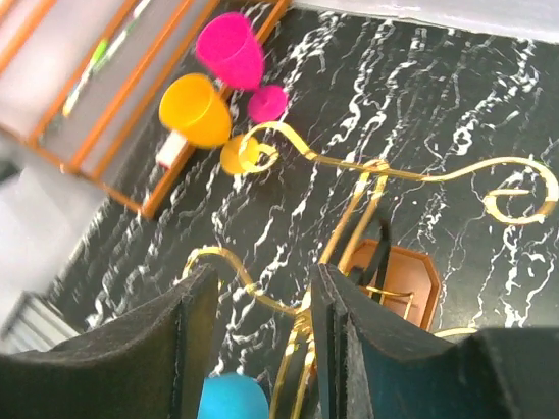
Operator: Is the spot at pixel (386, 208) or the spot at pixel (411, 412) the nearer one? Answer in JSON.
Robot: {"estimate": "spot at pixel (411, 412)"}
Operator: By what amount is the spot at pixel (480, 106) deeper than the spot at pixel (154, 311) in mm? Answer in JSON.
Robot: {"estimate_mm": 471}
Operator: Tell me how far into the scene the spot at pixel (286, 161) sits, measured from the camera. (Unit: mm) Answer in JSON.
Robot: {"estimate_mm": 658}
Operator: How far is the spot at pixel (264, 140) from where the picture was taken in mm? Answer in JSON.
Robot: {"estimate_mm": 688}
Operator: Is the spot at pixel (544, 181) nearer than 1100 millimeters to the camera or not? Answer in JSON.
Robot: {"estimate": true}
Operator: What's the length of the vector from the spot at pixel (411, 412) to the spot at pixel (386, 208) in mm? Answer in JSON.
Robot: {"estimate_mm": 536}
